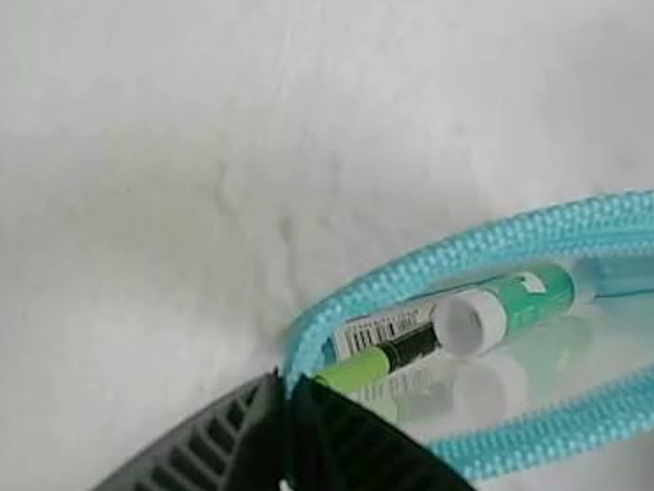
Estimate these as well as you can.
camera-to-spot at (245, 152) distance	34.0 centimeters
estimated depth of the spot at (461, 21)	35.0 centimeters
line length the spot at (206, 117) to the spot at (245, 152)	2.4 centimeters
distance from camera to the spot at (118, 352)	32.4 centimeters
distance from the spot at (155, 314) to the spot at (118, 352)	2.1 centimeters
